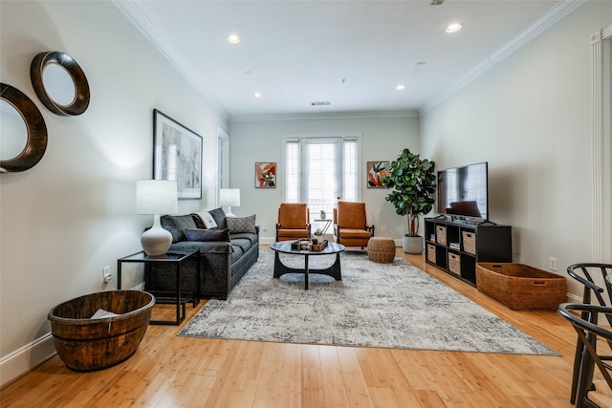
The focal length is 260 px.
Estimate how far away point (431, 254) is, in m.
4.34
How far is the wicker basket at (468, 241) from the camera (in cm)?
338.7
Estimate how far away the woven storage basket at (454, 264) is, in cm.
369.3
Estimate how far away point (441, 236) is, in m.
4.05
